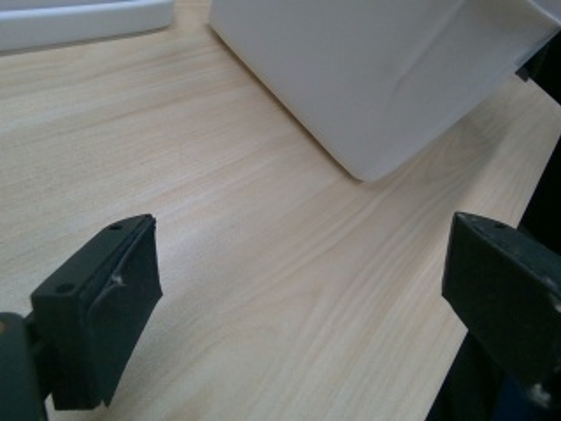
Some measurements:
Which is nearer in depth, the point at x=351, y=79 or the point at x=177, y=332?
Answer: the point at x=177, y=332
Which is nearer in depth, the point at x=76, y=156 or the point at x=270, y=57?
Answer: the point at x=76, y=156
Which is nearer in depth, the point at x=55, y=351 or the point at x=344, y=34?
Answer: the point at x=55, y=351
Estimate the true distance between the point at x=55, y=351 and the point at x=76, y=156. (in cm)
Answer: 13.0 centimetres
Checking: how far is the point at x=344, y=34 from the point at x=177, y=332 in cm?
Answer: 17.1 centimetres
What's the range from the camera to the point at x=149, y=55 in cm?
Answer: 23.0 centimetres
Now find how far the point at x=149, y=55 is from the point at x=270, y=57. (in cm)
Answer: 7.5 centimetres
